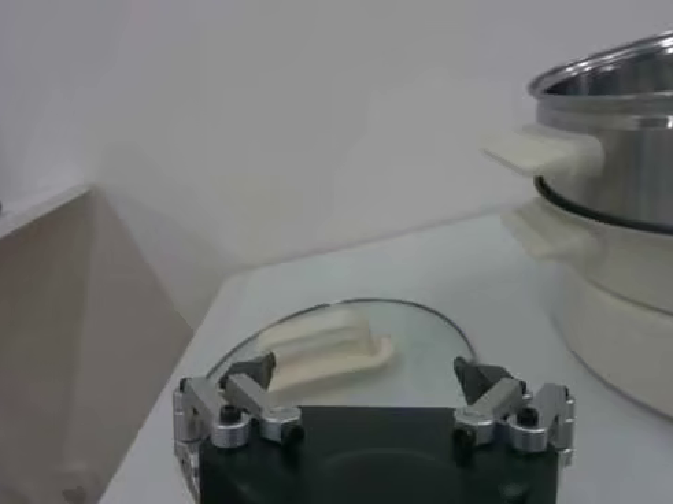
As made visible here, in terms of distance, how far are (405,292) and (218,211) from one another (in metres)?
0.33

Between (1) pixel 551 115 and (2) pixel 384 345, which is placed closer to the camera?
(1) pixel 551 115

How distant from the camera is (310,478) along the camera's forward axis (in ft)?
0.40

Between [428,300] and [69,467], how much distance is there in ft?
2.93

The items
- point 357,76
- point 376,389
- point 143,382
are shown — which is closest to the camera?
point 376,389

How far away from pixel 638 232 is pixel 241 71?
537mm

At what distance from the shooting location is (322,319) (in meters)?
0.40

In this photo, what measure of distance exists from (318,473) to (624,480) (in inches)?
9.62

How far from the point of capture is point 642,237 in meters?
0.24

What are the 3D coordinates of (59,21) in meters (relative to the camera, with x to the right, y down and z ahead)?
(-0.372, -0.310, 0.613)

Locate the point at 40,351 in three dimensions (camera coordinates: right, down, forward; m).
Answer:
(-0.541, 0.182, 0.832)

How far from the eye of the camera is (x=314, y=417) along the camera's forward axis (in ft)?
0.51

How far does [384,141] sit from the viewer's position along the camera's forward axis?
0.65m

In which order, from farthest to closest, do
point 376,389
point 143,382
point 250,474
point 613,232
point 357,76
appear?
1. point 143,382
2. point 357,76
3. point 376,389
4. point 613,232
5. point 250,474

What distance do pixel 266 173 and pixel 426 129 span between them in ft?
0.80

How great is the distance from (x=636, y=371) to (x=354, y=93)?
0.48 metres

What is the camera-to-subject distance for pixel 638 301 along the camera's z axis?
0.27 m

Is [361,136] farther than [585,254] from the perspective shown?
Yes

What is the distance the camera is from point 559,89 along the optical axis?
36.0 centimetres

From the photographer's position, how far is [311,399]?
404 millimetres

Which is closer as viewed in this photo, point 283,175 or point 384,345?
point 384,345

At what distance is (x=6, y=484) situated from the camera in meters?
0.98

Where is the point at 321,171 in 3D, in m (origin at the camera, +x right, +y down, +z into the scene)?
(-0.022, -0.118, 0.669)
